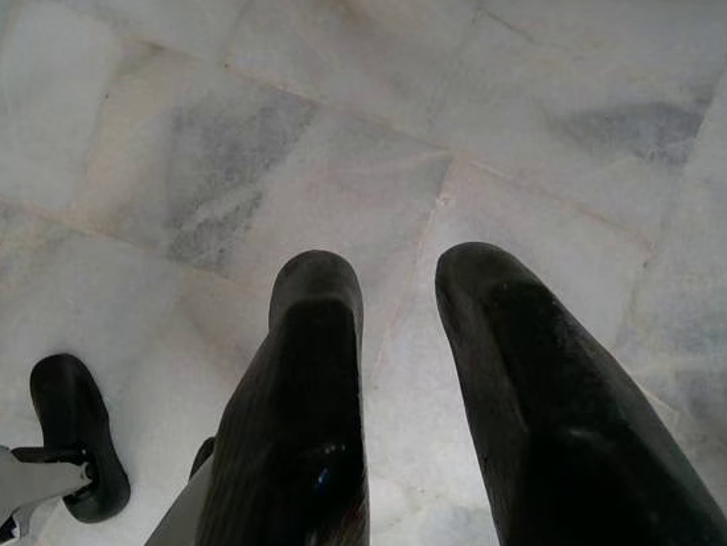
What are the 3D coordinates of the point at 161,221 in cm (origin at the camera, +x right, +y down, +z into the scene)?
(-25.1, -6.4, 64.7)

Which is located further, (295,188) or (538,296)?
(295,188)

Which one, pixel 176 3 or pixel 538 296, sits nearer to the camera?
pixel 538 296

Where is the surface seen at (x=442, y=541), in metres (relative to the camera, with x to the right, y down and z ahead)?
(0.094, 0.324, 0.652)

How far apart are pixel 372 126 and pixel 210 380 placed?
1.233 feet

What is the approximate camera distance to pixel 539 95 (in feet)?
2.288

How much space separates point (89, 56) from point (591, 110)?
658 millimetres

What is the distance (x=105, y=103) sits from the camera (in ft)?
2.138

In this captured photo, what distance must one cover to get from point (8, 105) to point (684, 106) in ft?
2.887

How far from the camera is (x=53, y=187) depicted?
64.0 centimetres

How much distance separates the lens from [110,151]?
0.648 metres

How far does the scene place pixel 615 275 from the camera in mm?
690

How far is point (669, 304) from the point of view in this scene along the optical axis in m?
0.694

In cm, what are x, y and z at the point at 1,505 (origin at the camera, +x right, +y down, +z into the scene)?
(-28.4, 18.3, 40.9)

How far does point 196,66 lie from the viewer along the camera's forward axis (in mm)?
664

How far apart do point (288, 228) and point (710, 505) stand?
0.620 meters

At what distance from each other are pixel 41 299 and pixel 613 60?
31.43 inches

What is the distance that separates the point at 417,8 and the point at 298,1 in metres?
0.158

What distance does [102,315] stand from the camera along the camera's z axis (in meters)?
0.634

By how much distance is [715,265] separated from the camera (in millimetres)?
702

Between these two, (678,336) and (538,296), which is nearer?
(538,296)
